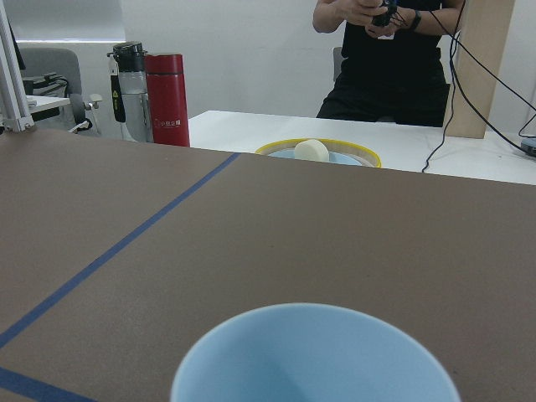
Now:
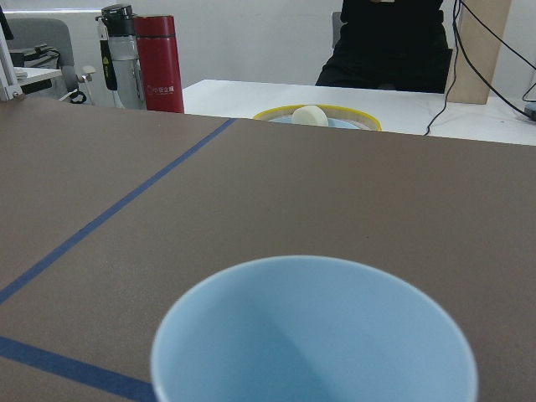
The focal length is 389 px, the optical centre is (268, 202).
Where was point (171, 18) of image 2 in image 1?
[180, 56]
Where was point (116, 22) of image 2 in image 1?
[127, 58]
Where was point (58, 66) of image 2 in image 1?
[66, 94]
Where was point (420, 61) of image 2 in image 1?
[418, 95]
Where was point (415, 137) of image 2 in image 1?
[414, 175]
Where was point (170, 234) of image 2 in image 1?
[176, 269]
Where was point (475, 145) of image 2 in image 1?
[472, 183]
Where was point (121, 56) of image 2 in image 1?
[131, 90]
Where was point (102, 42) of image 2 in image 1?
[113, 76]
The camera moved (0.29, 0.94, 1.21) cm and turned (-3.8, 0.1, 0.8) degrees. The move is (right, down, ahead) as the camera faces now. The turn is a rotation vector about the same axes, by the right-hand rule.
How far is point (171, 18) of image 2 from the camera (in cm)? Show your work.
In image 1: (180, 56)
Lens distortion: small
Without the rotation = (180, 56) rotated by (3.8, -0.1, -0.8) degrees = (175, 27)
Parallax in y = 27 - 18 = 9 px, too small to triangulate
Estimated depth: about 61.5 cm
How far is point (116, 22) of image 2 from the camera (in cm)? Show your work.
In image 1: (127, 58)
Lens distortion: small
Without the rotation = (127, 58) rotated by (3.8, -0.1, -0.8) degrees = (120, 30)
Parallax in y = 30 - 22 = 8 px, too small to triangulate
Estimated depth: about 67.4 cm
